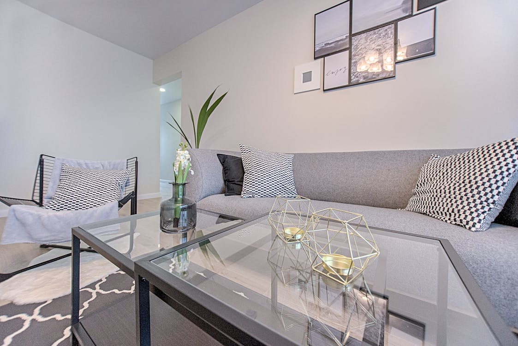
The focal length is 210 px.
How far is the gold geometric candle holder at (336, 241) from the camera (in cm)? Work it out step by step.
Edge pixels: (304, 249), (379, 249)
Real size ≈ 22.9 cm
Size in the image = 379 − 304 = 75 px
Depth = focal length × real size / size in the image = 210 × 22.9 / 75 = 64.1 cm
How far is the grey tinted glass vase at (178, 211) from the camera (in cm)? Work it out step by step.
Edge pixels: (177, 183), (177, 233)
Real size ≈ 20.6 cm
Size in the image = 233 − 183 = 50 px
Depth = focal length × real size / size in the image = 210 × 20.6 / 50 = 86.5 cm
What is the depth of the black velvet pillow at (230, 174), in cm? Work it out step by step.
Edge pixels: (228, 154), (236, 195)
Real size ≈ 33.8 cm
Size in the image = √((236 − 228)² + (195 − 154)²) = 42 px
Depth = focal length × real size / size in the image = 210 × 33.8 / 42 = 169.0 cm
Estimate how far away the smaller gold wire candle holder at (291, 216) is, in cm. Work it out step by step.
Edge pixels: (291, 196), (291, 242)
Real size ≈ 17.8 cm
Size in the image = 242 − 196 = 46 px
Depth = focal length × real size / size in the image = 210 × 17.8 / 46 = 81.3 cm
